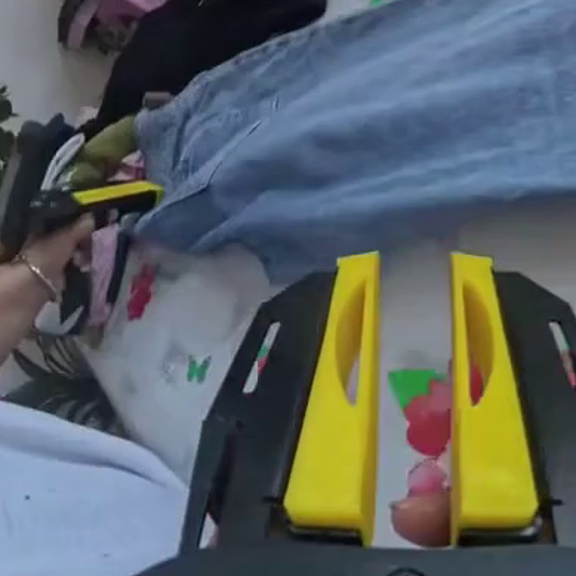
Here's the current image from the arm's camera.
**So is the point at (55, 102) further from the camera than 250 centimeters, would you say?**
No.

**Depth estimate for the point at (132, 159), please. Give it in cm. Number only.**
71.1

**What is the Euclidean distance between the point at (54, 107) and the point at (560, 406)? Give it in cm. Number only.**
163.7

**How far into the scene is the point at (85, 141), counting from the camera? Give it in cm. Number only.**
69.1

